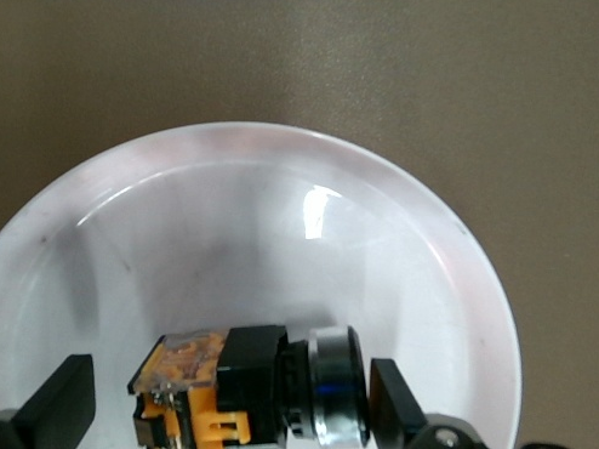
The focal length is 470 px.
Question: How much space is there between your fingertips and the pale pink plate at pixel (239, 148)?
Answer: 7.7 centimeters

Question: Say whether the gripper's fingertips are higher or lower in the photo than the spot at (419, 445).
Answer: Higher

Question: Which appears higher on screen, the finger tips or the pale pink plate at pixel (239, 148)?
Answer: The pale pink plate at pixel (239, 148)

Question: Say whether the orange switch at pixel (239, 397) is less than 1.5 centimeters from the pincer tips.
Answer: Nope

